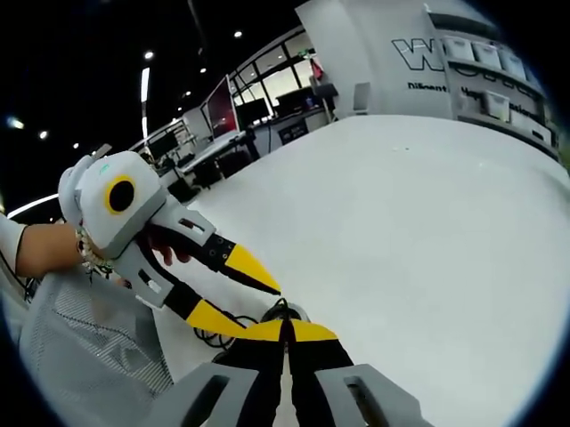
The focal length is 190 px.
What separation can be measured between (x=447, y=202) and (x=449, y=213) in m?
0.025

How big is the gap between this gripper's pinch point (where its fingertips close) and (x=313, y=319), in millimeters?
37

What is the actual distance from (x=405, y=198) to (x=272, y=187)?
0.268m

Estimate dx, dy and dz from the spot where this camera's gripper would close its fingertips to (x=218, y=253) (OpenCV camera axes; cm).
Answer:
(-5.6, -4.2, 1.1)

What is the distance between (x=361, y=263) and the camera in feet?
0.590

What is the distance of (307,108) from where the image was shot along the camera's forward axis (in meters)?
2.020

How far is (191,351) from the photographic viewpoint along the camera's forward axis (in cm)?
15.0

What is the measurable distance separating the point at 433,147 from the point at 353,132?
32.8 centimetres

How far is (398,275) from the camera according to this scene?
0.499 feet

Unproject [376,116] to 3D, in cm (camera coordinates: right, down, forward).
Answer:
(45.8, -56.4, 76.9)

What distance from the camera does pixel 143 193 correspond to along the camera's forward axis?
11.2cm

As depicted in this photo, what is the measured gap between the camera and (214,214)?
15.55 inches

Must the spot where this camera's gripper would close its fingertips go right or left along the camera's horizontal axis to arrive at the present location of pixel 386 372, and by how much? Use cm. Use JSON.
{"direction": "right", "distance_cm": 6.8}

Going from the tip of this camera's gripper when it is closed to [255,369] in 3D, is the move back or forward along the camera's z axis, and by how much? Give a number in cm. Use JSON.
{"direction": "back", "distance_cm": 7.0}

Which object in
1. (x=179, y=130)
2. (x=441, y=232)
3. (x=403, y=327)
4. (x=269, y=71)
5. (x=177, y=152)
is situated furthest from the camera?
(x=179, y=130)

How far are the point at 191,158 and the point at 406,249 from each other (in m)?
0.849

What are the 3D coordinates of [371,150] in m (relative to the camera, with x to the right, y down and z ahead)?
(0.208, -0.186, 0.403)

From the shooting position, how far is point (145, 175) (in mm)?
111

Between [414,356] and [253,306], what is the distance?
6.26 inches

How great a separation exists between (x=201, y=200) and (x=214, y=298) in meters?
0.387

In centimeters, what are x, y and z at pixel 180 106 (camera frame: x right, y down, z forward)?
(-244.8, -276.8, 316.0)

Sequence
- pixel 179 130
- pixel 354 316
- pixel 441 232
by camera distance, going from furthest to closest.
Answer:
pixel 179 130
pixel 441 232
pixel 354 316

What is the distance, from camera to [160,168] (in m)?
2.688

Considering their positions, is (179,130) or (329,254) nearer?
(329,254)

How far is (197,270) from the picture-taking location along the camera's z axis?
257mm

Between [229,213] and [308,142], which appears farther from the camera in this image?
[308,142]

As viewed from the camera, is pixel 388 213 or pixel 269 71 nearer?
pixel 388 213
